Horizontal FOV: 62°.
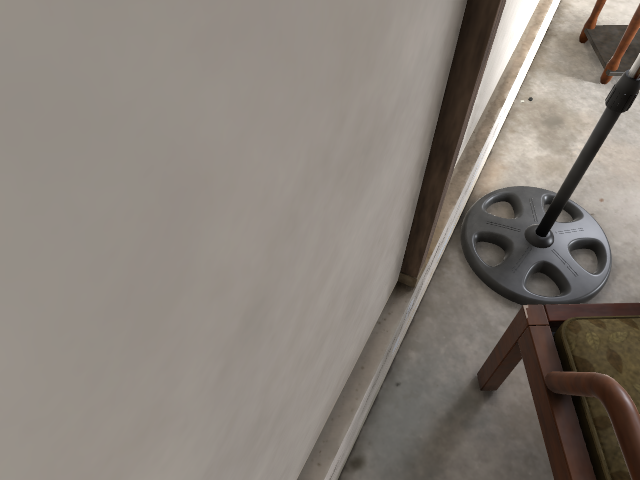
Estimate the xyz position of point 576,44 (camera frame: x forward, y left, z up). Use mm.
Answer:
(2356, -1131, 862)

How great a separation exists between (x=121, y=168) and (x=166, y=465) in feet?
0.76

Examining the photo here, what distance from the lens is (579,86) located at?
2191 mm

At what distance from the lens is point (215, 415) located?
39.4 cm

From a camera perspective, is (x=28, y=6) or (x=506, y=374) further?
(x=506, y=374)

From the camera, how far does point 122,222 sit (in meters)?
0.20

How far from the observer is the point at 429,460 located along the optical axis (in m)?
1.35

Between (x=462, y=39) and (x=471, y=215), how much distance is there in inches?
44.32

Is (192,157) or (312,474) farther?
(312,474)

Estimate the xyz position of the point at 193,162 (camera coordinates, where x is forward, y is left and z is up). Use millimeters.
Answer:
(231, 55, 34)

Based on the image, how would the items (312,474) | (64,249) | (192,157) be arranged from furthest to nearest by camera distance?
(312,474) → (192,157) → (64,249)

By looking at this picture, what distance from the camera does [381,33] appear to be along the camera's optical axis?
0.40 m

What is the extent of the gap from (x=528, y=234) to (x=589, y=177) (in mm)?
429

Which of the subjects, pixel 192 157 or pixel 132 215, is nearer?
pixel 132 215

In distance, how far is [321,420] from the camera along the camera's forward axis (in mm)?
944

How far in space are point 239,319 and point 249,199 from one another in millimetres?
99

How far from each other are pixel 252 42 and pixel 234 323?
0.19 m

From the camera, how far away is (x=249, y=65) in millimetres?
242

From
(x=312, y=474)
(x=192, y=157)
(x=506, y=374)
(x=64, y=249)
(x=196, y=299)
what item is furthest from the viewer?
(x=506, y=374)

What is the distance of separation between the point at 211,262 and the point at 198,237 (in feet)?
0.09

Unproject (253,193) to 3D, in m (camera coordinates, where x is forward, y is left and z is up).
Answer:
(0.301, 0.037, 0.026)

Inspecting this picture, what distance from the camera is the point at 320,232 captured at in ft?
1.51

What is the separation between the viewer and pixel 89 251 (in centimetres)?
19.1
